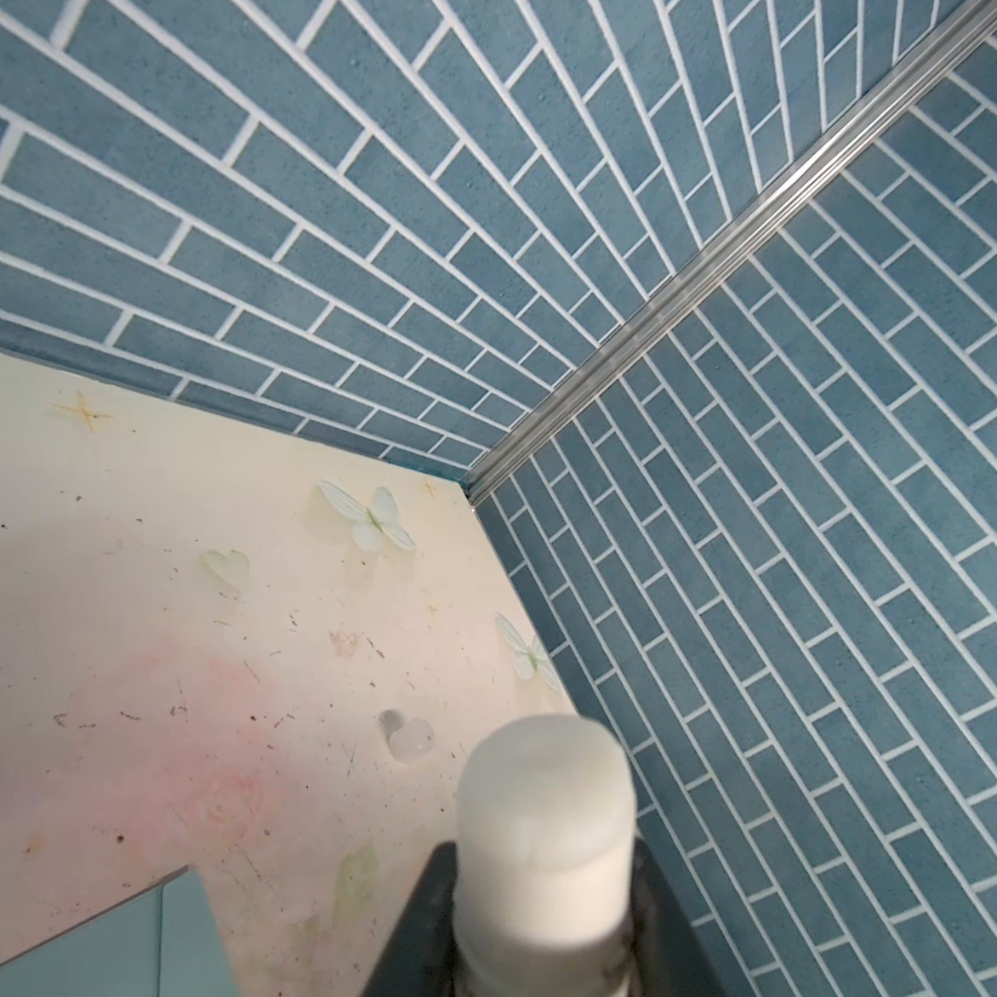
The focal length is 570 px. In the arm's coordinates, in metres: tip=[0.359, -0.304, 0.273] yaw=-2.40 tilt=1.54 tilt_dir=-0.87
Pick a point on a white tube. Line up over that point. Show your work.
White tube: pixel (544, 793)
Where the gripper would land: below the picture
Error right in the picture ≈ -0.022 m
Error up in the picture ≈ -0.011 m, after correcting for the viewing angle (in raw pixels, the point is above the landing spot)
Picture right, in the arm's axes = (cos(yaw), sin(yaw)) = (cos(-2.40), sin(-2.40)) = (-0.737, -0.675)
Picture up, in the arm's axes = (-sin(yaw), cos(yaw)) = (0.675, -0.737)
Move = error right · picture right + error up · picture up = -0.022 · (-0.737, -0.675) + (-0.011) · (0.675, -0.737) = (0.009, 0.023) m
Goal = tip + move = (0.359, -0.304) + (0.009, 0.023) = (0.368, -0.281) m
Length of the move = √(0.009² + 0.023²) = 0.025 m
Already lined up (within 0.02 m)? 0.025 ≥ 0.02, so no
